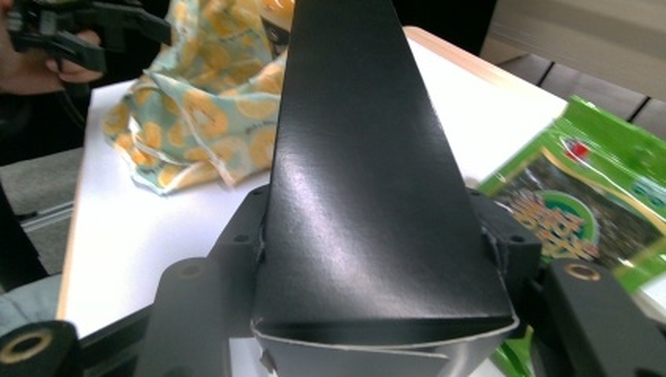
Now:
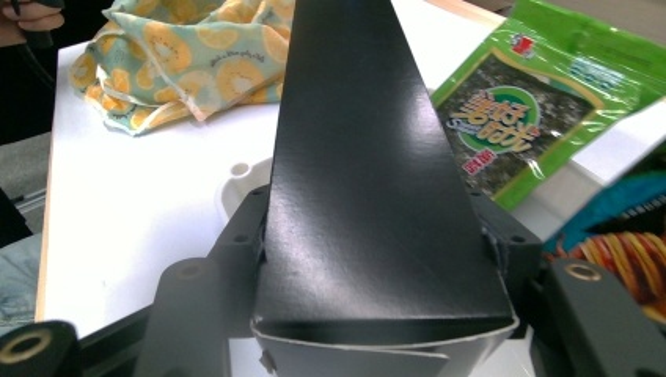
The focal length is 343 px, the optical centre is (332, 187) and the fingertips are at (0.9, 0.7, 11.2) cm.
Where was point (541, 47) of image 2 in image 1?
[598, 158]
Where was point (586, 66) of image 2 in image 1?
[653, 188]
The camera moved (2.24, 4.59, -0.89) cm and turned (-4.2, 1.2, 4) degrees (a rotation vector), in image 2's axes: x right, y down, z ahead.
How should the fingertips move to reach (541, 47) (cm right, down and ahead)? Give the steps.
In image 1: (598, 158)
Lens distortion: small
Corrected for the turn = (598, 158) rotated by (4.2, -1.2, -4) degrees = (586, 115)
Disparity in y = 115 - 47 = 68 px
Pixels from centre = 115 - 187 = -72 px
Depth = (focal length * move down - pixels from centre * move ahead) / disparity = (343 * 4.59 - (-72) * (-0.89)) / 68 = (1574.37 - 64.08) / 68 = 1510.29 / 68 = 22.2 cm
Right of the camera ≈ 13.7 cm
Down from the camera ≈ -9.2 cm
From the fingertips = (right, down, depth) - fingertips = (13.7, -9.2, 22.2) - (0.9, 0.7, 11.2) = (12.8, -9.9, 11.0) cm
Between the fingers? no
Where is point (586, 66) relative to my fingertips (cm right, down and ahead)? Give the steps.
In image 1: (653, 188)
Lens distortion: small
Corrected for the turn = (653, 188) rotated by (4.2, -1.2, -4) degrees = (640, 141)
Disparity in y = 141 - 66 = 75 px
Pixels from centre = 141 - 187 = -46 px
Depth = (focal length * move down - pixels from centre * move ahead) / disparity = (343 * 4.59 - (-46) * (-0.89)) / 75 = (1574.37 - 40.94) / 75 = 1533.43 / 75 = 20.4 cm
Right of the camera ≈ 15.3 cm
Down from the camera ≈ -7.3 cm
From the fingertips = (right, down, depth) - fingertips = (15.3, -7.3, 20.4) - (0.9, 0.7, 11.2) = (14.4, -8.0, 9.2) cm
Between the fingers? no
